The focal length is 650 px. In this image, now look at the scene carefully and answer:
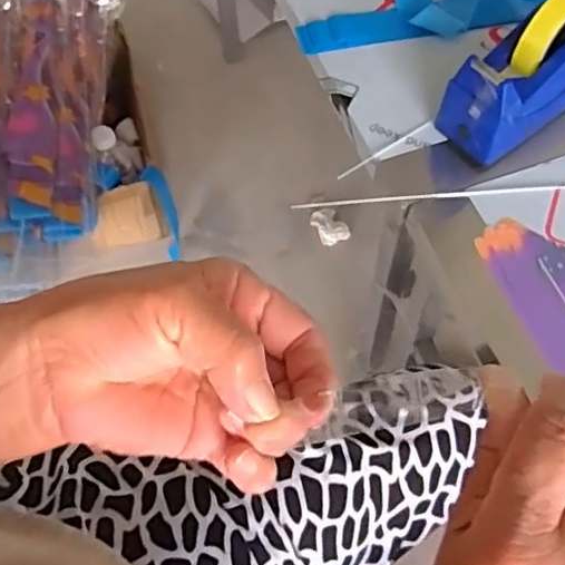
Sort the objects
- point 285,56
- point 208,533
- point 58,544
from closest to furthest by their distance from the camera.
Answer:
point 58,544 < point 208,533 < point 285,56

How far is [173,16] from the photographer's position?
1376mm

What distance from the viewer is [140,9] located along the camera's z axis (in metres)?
1.389

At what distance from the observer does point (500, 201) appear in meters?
0.578

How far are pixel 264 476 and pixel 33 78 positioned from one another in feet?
2.656

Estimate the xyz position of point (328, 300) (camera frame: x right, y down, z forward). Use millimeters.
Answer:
(79, 28, 1101)

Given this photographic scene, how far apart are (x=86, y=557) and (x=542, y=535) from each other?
23.1 centimetres

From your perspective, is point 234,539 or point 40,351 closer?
point 40,351

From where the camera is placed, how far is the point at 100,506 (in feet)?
1.267

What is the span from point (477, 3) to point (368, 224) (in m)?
0.452

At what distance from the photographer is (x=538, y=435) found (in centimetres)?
20.8

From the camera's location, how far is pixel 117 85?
1113 mm

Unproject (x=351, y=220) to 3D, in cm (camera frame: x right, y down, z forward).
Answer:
(12.1, -10.9, 111.3)

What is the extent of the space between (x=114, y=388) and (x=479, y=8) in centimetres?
63.9

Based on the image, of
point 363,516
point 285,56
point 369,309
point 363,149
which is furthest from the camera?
point 285,56

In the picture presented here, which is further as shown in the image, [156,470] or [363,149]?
[363,149]

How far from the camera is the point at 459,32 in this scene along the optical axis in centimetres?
68.0

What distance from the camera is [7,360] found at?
9.47 inches

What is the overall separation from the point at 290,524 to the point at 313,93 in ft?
3.275

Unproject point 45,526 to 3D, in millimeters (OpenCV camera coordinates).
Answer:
(-117, 120, 347)

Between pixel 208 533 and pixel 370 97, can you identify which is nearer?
pixel 208 533

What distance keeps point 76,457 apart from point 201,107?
1.027 m

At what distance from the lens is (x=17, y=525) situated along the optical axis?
13.55 inches
